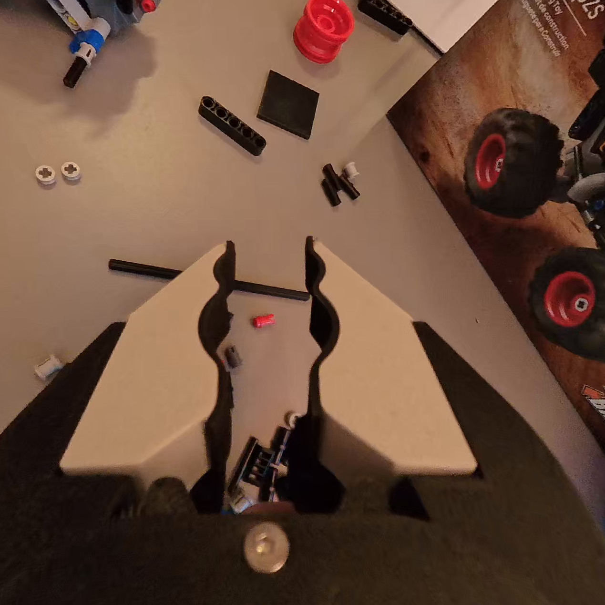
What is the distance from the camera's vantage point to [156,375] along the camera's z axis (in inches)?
3.04

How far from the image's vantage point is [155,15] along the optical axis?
189mm

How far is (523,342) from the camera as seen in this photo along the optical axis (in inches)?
10.15

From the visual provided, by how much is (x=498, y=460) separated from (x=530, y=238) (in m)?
0.189

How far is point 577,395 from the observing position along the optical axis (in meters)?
0.257

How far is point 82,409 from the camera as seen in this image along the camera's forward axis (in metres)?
0.069

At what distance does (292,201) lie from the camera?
0.206 metres

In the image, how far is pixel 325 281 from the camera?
109mm

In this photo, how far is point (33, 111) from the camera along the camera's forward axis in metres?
0.157

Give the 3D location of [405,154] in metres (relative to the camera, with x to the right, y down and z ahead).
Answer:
(0.064, -0.096, 0.246)

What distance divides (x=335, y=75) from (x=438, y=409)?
8.91 inches

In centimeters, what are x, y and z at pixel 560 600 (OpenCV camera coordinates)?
(3.2, 3.7, 5.3)

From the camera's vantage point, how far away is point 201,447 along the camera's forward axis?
0.070 metres

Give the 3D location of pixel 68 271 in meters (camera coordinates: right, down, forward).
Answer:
(-0.099, -0.014, 0.154)

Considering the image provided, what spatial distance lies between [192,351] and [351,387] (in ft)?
0.113
